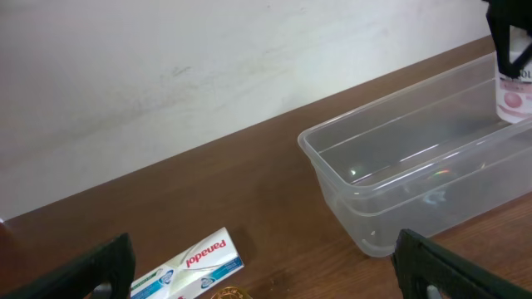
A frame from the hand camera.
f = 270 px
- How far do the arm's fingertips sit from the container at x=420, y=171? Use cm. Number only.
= 16.7
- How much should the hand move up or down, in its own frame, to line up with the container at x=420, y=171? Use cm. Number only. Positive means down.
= 3.4
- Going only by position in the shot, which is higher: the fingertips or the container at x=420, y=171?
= the container at x=420, y=171
